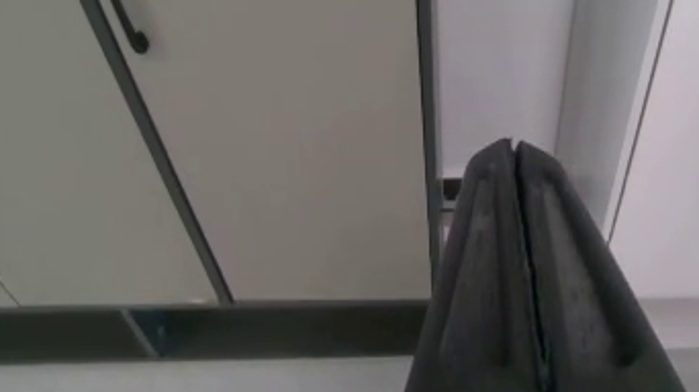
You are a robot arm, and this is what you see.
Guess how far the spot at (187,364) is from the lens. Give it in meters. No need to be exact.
Somewhere near 0.79 m.

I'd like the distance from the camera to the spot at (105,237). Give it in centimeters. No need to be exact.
It's 63 cm away.

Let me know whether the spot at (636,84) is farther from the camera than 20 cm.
yes

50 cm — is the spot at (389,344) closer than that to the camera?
no

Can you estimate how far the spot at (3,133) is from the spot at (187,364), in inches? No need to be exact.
That's roughly 14 in.

